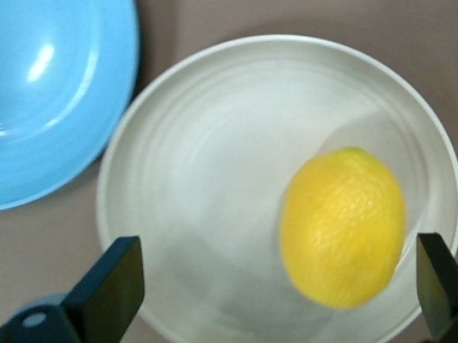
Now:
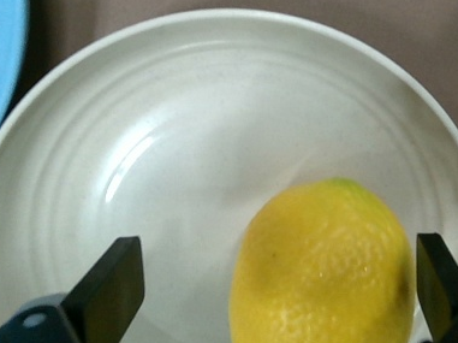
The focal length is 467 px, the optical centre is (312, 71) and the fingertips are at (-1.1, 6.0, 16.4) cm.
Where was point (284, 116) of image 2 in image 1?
[311, 104]
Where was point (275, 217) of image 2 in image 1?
[309, 174]
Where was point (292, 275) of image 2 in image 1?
[322, 209]
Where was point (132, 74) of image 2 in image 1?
[205, 80]
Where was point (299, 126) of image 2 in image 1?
[323, 112]
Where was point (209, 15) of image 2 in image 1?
[259, 39]
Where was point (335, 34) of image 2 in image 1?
[346, 49]
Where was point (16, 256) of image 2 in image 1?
[127, 209]
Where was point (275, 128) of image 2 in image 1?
[305, 113]
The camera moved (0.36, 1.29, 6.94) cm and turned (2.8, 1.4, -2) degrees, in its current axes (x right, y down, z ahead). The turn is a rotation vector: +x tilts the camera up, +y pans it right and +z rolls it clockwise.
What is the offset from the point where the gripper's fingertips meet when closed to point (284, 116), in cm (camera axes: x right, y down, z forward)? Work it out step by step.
In image 1: (311, 104)
Lens distortion: small, but the point shifts too little to triangulate reliably
Depth: about 17.3 cm
Right of the camera = (x - centre x) * depth / focal length = (284 - 312) * 17.3 / 467 = -1.0 cm
Down from the camera = (y - centre y) * depth / focal length = (116 - 71) * 17.3 / 467 = 1.7 cm
From the fingertips = (right, down, depth) - fingertips = (-1.0, 1.7, 17.3) - (-1.1, 6.0, 16.4) = (0.1, -4.3, 0.9) cm
Between the fingers? no
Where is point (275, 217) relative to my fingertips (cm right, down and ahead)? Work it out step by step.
In image 1: (309, 174)
Lens distortion: small
With the camera's turn undone = (309, 174) rotated by (-2.8, -1.4, 2) degrees = (293, 198)
Shift in y = 198 - 217 = -19 px
Pixels from centre = 198 - 71 = 127 px
Depth = (focal length * move down - pixels from centre * move ahead) / shift = (467 * 1.29 - 127 * 6.94) / (-19) = (602.43 - 881.38) / (-19) = -278.95 / (-19) = 14.7 cm
Right of the camera = (x - centre x) * depth / focal length = (275 - 312) * 14.7 / 467 = -1.2 cm
Down from the camera = (y - centre y) * depth / focal length = (217 - 71) * 14.7 / 467 = 4.6 cm
From the fingertips = (right, down, depth) - fingertips = (-1.2, 4.6, 14.7) - (-1.1, 6.0, 16.4) = (-0.1, -1.4, -1.7) cm
Between the fingers? maybe
